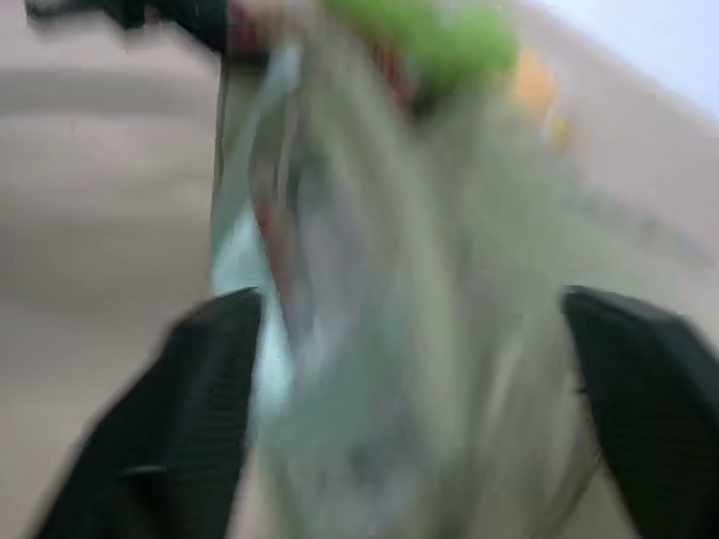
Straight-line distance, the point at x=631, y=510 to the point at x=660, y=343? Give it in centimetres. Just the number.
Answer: 2.5
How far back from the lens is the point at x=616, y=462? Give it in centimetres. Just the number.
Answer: 8.2
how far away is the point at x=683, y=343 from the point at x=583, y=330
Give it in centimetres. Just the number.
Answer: 2.2
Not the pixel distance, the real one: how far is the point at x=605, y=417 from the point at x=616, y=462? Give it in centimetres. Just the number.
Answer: 0.7
